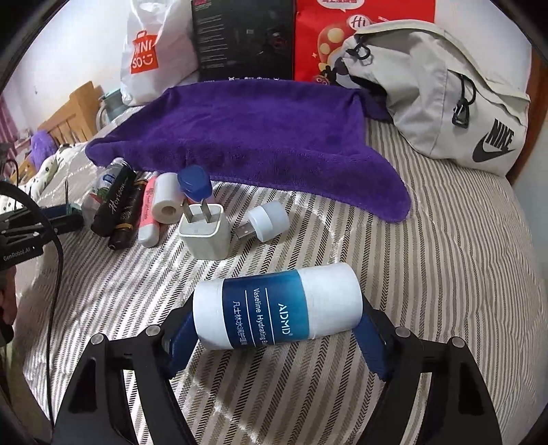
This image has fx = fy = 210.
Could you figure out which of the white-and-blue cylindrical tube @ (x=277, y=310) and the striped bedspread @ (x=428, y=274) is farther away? The striped bedspread is more distant.
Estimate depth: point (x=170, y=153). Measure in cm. 16.7 cm, roughly.
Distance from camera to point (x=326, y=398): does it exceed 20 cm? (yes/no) no
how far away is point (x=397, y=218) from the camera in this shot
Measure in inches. Close to 5.8 in.
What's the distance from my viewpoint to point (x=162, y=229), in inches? Roughly 6.0 in from the viewpoint.
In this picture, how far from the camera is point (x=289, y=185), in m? Its depth is about 0.165 m.
